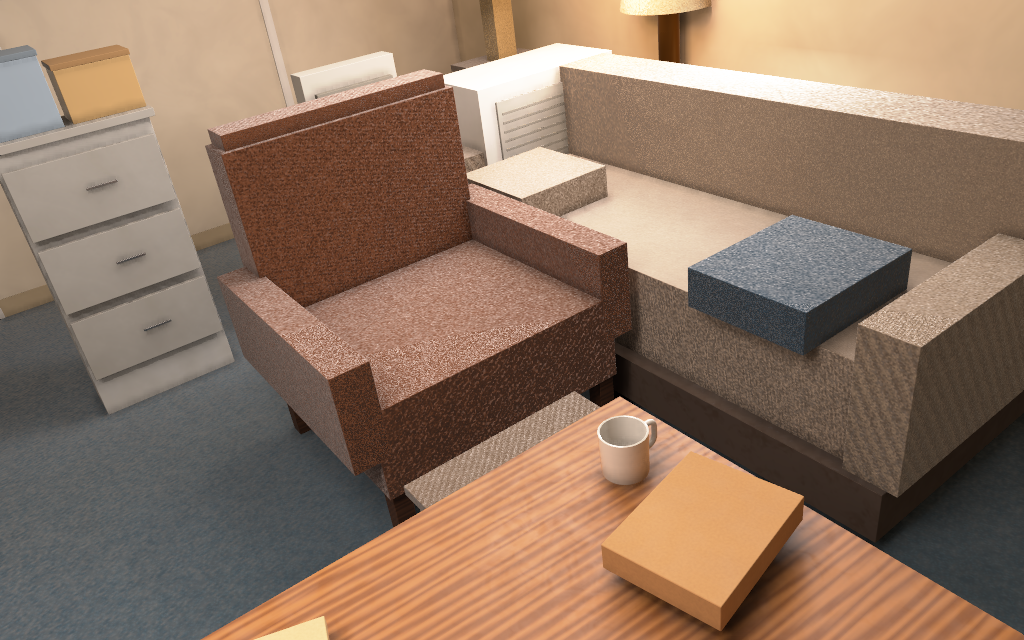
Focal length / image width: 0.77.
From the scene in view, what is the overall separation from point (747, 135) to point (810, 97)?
0.25m

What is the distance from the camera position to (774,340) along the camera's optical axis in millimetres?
2145

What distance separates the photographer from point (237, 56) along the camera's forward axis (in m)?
4.48

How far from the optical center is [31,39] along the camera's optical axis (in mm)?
3889

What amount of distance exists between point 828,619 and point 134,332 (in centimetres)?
287.0

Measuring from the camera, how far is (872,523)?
2.13 meters

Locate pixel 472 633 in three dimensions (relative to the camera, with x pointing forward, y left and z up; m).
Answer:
(1.177, 0.058, -0.463)

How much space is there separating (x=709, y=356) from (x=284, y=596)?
1587 millimetres

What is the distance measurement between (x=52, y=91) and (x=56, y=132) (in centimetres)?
148.4

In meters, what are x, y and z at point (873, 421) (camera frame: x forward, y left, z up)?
(2.025, -0.917, -0.258)

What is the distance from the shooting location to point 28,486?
2.92m

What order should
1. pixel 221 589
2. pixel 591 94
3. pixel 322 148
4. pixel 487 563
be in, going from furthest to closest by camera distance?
pixel 591 94
pixel 322 148
pixel 221 589
pixel 487 563

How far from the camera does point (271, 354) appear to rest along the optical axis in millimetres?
2439

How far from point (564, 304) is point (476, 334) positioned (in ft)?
1.01

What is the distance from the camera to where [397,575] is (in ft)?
4.24

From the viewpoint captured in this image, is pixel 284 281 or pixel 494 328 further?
pixel 284 281

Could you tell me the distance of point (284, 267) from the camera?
2647mm

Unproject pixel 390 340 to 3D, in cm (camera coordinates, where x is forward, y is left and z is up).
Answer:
(247.7, 37.7, -6.4)

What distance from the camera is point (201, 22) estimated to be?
14.152 feet

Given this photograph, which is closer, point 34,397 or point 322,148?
point 322,148

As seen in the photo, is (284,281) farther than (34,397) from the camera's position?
No

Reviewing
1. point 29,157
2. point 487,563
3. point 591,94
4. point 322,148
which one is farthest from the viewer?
point 591,94

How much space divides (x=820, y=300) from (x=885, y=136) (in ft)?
2.32
